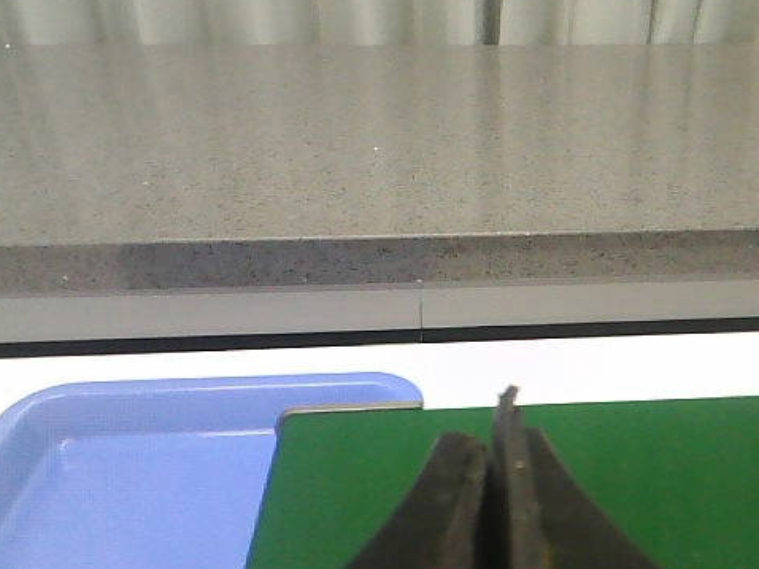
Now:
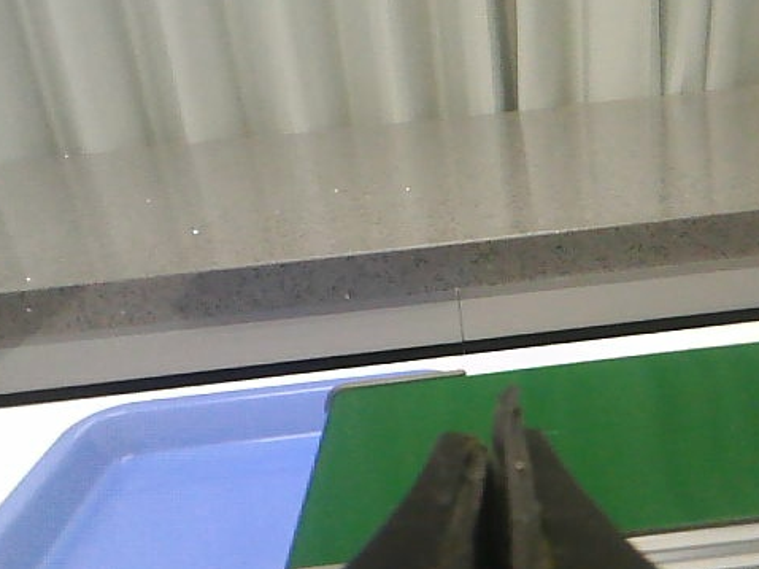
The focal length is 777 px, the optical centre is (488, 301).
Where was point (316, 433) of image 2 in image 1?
[265, 430]
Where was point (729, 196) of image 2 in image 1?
[705, 205]
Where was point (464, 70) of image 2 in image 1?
out of view
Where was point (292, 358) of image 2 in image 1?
[245, 333]
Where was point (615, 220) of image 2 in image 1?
[587, 224]
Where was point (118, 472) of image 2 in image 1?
[57, 458]
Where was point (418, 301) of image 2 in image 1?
[378, 289]
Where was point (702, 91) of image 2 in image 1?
[690, 43]
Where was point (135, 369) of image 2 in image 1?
[78, 333]
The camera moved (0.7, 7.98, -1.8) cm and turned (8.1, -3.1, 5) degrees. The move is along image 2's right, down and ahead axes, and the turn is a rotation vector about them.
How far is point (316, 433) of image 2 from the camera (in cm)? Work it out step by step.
In image 1: (265, 430)
Lens distortion: small
With the camera's turn undone = (265, 430) rotated by (-8.1, 3.1, -5) degrees = (320, 561)
Disparity in y = 561 − 433 = 128 px
Pixels from centre = 561 − 301 = 260 px
Depth = (focal length × move down − pixels from centre × move ahead) ÷ disparity = (777 × 7.98 − 260 × (-1.8)) ÷ 128 = (6200.46 − (-468)) ÷ 128 = 6668.46 ÷ 128 = 52.1 cm
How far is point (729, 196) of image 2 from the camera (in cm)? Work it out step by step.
In image 1: (705, 205)
Lens distortion: small
With the camera's turn undone = (705, 205) rotated by (-8.1, 3.1, -5) degrees = (744, 294)
Disparity in y = 294 − 196 = 98 px
Pixels from centre = 294 − 301 = -7 px
Depth = (focal length × move down − pixels from centre × move ahead) ÷ disparity = (777 × 7.98 − (-7) × (-1.8)) ÷ 98 = (6200.46 − 12.6) ÷ 98 = 6187.86 ÷ 98 = 63.1 cm
